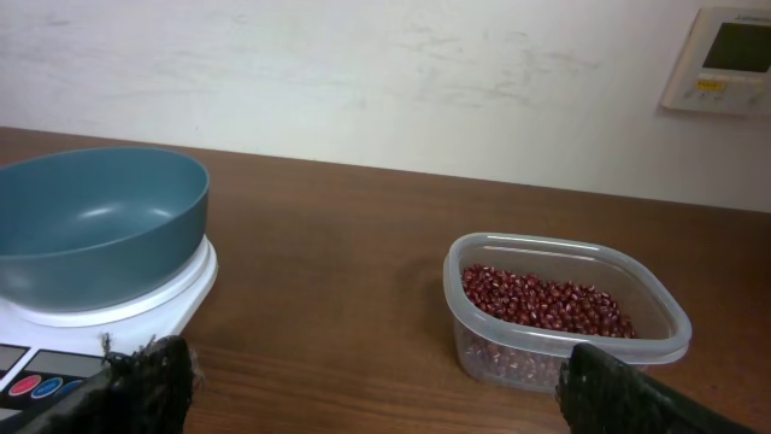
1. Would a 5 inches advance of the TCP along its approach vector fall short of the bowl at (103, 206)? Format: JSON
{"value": true}
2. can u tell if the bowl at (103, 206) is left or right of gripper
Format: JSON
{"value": "left"}
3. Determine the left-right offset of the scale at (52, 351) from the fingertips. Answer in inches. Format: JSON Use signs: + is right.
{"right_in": -8.7}
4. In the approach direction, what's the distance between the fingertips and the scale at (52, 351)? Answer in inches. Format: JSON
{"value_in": 4.9}
